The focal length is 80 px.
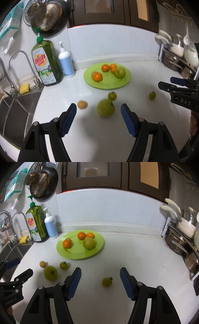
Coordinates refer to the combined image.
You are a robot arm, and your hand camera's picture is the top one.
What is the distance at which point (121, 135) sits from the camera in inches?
6.17

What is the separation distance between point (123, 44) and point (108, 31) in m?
0.129

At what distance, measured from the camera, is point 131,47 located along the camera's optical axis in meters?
0.435

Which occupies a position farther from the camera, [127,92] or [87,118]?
[127,92]

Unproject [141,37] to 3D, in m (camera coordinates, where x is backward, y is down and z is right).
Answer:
(-0.394, -0.329, 0.299)

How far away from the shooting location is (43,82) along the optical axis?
31.2 centimetres

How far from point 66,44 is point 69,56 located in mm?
98

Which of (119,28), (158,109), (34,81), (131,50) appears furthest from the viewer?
(131,50)

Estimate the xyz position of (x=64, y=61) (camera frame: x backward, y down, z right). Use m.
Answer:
(-0.313, -0.105, -0.155)

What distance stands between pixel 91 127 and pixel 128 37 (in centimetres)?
50.2

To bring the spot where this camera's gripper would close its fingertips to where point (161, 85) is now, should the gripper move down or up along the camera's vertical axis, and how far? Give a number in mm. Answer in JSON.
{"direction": "up", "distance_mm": 32}

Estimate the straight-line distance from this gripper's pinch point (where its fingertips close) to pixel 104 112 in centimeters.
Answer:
6.4

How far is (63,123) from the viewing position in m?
0.068

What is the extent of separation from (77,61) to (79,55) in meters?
0.040

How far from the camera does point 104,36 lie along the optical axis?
14.33 inches

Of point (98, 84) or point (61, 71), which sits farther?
point (61, 71)

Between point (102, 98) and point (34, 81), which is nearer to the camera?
point (102, 98)

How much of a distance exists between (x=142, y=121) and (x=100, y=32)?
430 mm

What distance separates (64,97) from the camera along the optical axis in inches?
10.70

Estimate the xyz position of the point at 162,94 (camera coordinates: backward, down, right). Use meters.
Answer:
(-0.241, 0.041, 0.274)

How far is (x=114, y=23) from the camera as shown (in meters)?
0.372

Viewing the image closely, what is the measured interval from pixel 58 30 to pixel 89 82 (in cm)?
31.5

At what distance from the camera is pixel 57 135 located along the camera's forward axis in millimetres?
50

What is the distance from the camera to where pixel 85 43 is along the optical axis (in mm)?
369

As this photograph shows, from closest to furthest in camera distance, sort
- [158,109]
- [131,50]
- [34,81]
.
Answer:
1. [158,109]
2. [34,81]
3. [131,50]

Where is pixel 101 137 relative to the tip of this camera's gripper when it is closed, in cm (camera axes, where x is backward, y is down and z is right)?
(-2.7, 9.8, 0.7)

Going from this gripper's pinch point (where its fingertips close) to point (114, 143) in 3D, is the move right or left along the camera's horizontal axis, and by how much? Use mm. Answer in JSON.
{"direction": "right", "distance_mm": 39}
